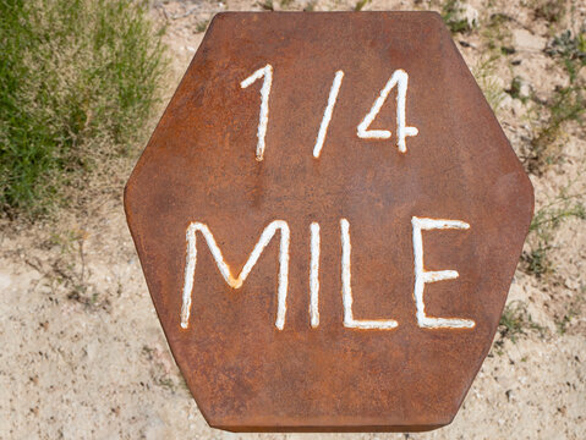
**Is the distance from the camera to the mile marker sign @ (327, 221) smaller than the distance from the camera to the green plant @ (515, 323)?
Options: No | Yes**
Yes

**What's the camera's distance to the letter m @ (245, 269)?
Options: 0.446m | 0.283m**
0.446m

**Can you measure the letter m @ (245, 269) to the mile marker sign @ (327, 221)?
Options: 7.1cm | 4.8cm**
4.8cm

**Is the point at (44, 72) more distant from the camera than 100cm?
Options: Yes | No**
No

